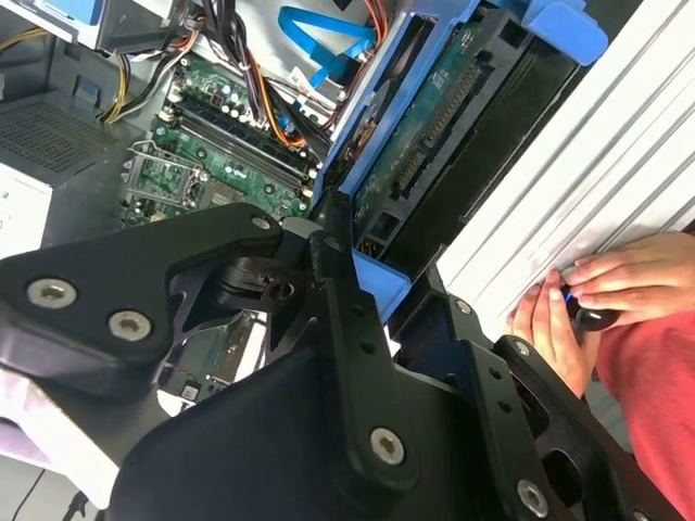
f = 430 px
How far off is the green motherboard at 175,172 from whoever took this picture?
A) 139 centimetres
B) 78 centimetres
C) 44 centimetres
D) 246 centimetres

C

